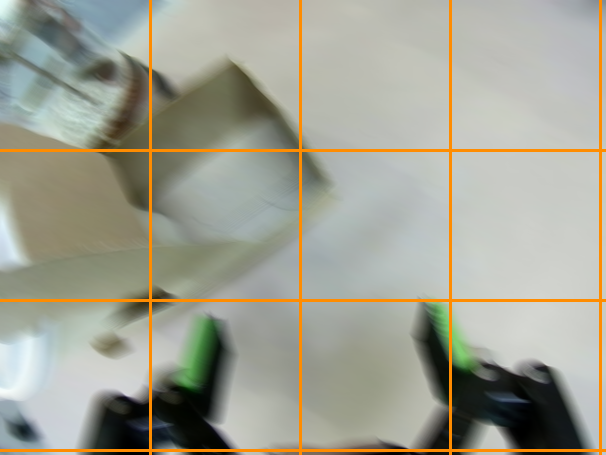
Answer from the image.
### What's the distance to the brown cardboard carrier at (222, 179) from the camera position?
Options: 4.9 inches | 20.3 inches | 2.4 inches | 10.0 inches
10.0 inches

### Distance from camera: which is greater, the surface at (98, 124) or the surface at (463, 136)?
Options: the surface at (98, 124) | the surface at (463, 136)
the surface at (463, 136)

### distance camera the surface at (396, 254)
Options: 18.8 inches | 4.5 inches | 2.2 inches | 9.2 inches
9.2 inches

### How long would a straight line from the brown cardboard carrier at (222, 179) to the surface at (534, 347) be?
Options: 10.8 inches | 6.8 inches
10.8 inches

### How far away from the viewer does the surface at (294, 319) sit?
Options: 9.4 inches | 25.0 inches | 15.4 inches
9.4 inches

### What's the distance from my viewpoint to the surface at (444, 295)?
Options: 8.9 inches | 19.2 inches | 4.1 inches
8.9 inches

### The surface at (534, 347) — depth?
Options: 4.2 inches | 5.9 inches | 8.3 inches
8.3 inches

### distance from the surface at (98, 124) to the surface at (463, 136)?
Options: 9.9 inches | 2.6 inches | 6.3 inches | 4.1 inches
9.9 inches

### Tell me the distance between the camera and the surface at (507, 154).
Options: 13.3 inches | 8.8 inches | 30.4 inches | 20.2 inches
8.8 inches

